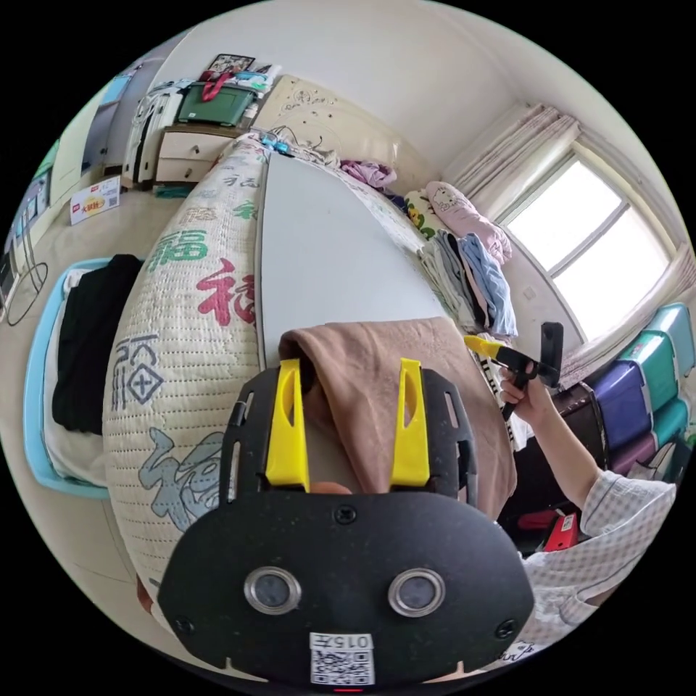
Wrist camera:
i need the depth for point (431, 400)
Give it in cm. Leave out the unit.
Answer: 8.7
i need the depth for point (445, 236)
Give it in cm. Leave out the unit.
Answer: 73.5
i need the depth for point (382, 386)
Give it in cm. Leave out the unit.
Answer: 20.9
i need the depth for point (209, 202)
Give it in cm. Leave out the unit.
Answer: 30.9
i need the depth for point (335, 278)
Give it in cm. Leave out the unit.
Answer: 34.6
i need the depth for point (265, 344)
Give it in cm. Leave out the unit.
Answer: 20.6
